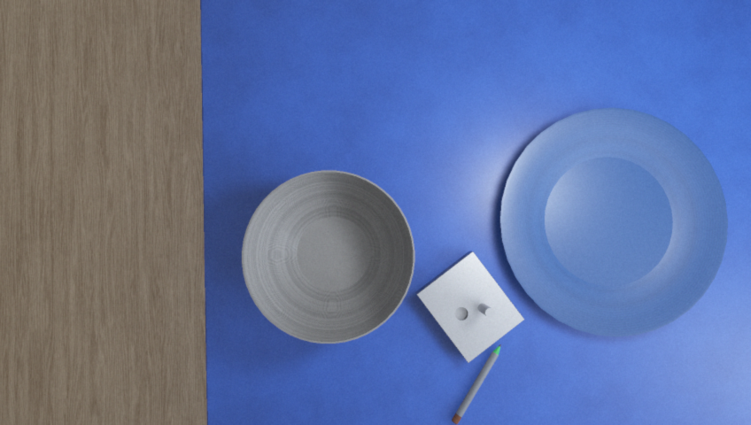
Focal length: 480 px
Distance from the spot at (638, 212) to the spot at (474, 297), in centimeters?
22.2
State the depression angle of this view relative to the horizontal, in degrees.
87
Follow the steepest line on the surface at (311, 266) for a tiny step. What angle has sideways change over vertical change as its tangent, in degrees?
90
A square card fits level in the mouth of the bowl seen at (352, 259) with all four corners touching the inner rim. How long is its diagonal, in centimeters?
17.3
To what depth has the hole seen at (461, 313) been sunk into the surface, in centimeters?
0.8
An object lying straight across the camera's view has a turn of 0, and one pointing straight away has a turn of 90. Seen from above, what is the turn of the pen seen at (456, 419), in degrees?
58
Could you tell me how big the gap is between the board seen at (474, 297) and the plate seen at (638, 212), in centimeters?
2.0
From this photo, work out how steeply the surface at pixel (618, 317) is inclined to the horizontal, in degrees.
12
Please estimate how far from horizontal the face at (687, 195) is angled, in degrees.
15
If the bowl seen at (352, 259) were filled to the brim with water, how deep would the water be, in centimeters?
6.9
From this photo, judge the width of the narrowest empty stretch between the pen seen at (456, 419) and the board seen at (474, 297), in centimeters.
1.0
